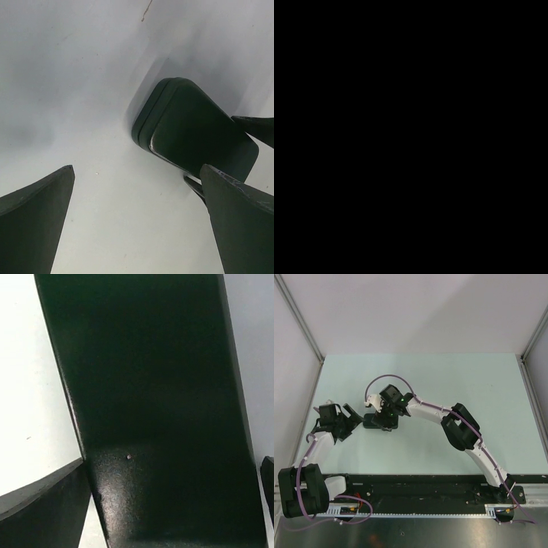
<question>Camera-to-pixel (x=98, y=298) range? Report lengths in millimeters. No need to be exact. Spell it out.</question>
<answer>One hundred eighteen millimetres.</answer>
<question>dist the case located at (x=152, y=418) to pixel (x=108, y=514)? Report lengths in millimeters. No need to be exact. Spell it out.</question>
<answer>Forty-six millimetres.</answer>
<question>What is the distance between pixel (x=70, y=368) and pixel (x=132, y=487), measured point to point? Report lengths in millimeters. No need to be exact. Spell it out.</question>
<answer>Fifty-four millimetres.</answer>
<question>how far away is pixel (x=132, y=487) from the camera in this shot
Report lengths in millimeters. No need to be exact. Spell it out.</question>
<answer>One hundred twenty-six millimetres.</answer>
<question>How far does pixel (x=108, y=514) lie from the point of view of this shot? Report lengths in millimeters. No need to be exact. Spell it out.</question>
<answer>One hundred twenty-nine millimetres.</answer>
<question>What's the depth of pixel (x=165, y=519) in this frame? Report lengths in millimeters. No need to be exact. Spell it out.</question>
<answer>One hundred twenty-five millimetres.</answer>
